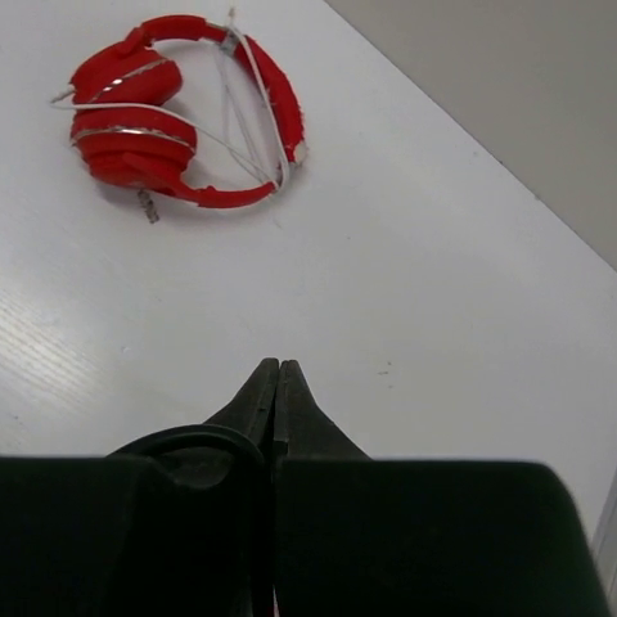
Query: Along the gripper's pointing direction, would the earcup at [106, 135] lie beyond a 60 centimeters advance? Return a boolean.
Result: false
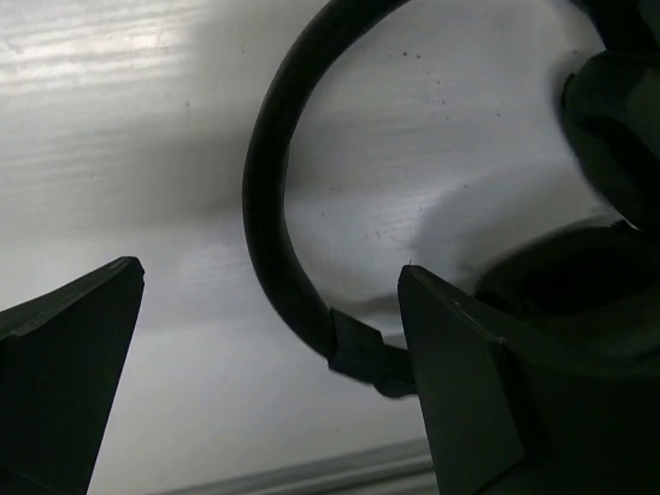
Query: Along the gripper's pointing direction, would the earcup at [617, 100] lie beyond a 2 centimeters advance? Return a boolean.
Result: true
